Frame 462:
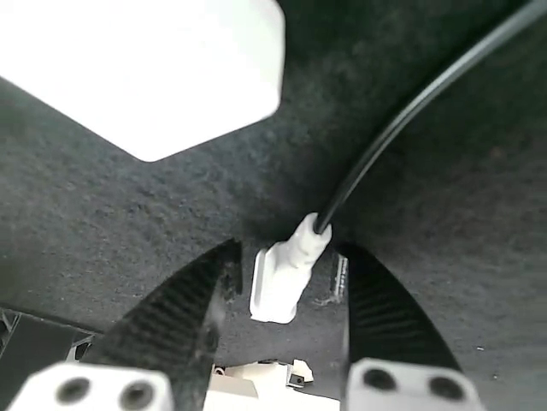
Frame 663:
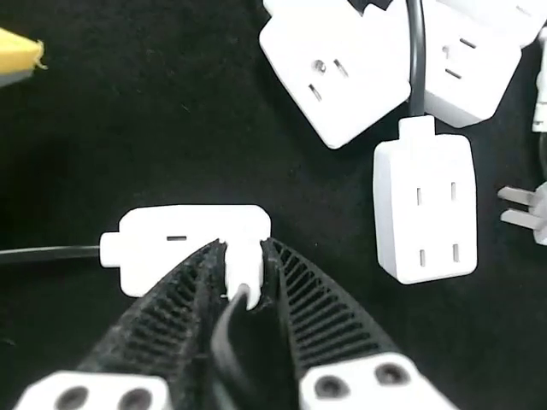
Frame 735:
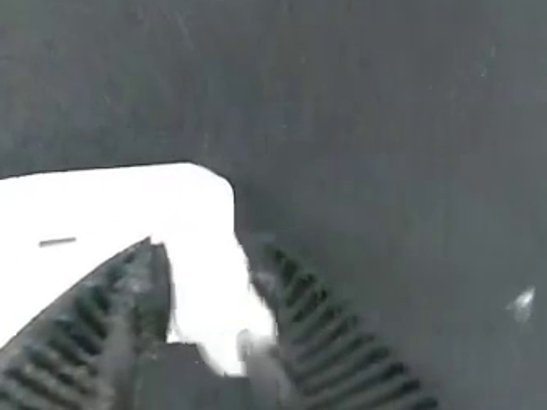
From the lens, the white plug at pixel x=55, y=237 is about 12.7 cm away.
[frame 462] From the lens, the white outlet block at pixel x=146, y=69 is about 5.3 cm away.
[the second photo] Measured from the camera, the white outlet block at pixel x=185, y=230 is 12.9 cm away.
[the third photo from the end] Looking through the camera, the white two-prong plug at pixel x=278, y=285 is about 12.0 cm away.
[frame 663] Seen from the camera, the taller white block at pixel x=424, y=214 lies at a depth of 12.9 cm.
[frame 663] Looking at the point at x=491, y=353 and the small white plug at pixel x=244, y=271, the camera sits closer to the small white plug at pixel x=244, y=271.
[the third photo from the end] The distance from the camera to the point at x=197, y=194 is 11.2 cm.
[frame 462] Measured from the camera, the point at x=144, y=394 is 7.5 cm away.
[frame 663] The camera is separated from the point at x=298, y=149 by 14.2 cm.
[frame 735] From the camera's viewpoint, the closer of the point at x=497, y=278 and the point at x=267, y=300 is the point at x=267, y=300.
